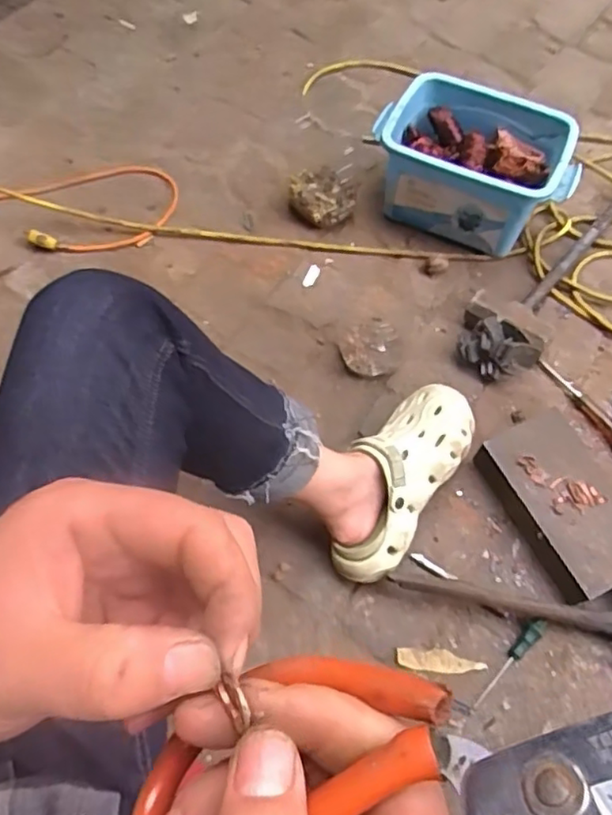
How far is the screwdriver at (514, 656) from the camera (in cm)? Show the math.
Opposite edges: (547, 625), (470, 709)
Physical size across the line of sight ~ 13.1 cm
Size in pixels = sqrt((547 - 470)**2 + (709 - 625)**2) = 114 px
Focal length ~ 620 px
Distance from the camera = focal length * physical size / size in pixels = 620 * 13.1 / 114 = 71.2 cm
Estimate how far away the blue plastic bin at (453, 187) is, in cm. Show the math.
Opposite edges: (372, 128), (573, 195)
Physical size across the line of sight ~ 32.3 cm
Size in pixels = sqrt((573 - 372)**2 + (195 - 128)**2) = 212 px
Distance from the camera = focal length * physical size / size in pixels = 620 * 32.3 / 212 = 94.5 cm
